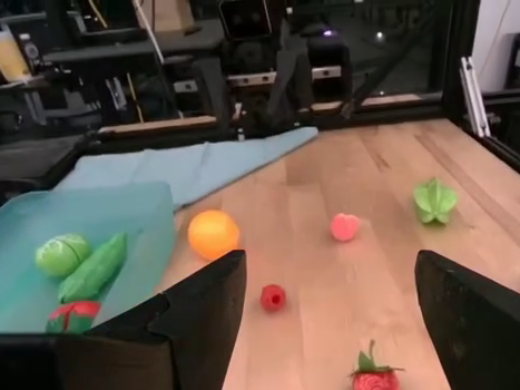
Suppose the round green lettuce-like toy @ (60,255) and a cup placed at the exact middle of the image trade positions. Which way does the round green lettuce-like toy travel, left or right? Format: JSON Answer: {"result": "right"}
In a depth map coloured red for near and blue for far, would the red toy strawberry @ (375,380) be redder than the round green lettuce-like toy? Format: JSON Answer: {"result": "yes"}
In a mirrored, selfie-style preview of this shot, which way from the round green lettuce-like toy is the orange fruit @ (214,232): left or right? Format: JSON Answer: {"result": "left"}
With image x growing to the right, if the target is the orange fruit @ (214,232) and the gripper is at the red toy strawberry @ (375,380), is the error (target x minus gripper x) positive or negative? Format: JSON Answer: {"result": "negative"}
